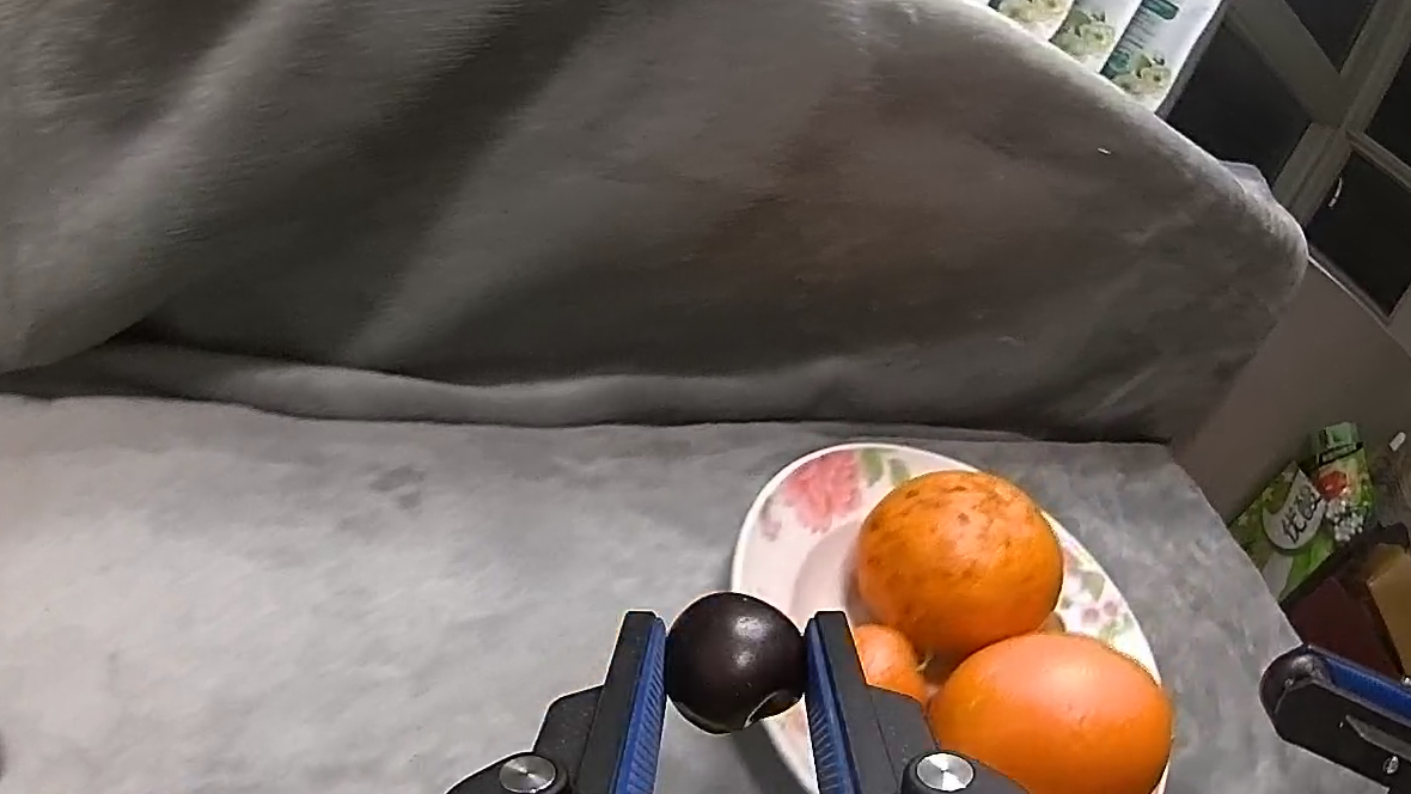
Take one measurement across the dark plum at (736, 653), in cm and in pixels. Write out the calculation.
Physical span ≈ 2.4 cm
Edge pixels: (736, 593), (736, 731)
Span in the image = 731 - 593 = 138 px
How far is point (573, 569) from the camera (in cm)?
22.8
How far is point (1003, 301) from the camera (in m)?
0.329
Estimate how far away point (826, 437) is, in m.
0.335
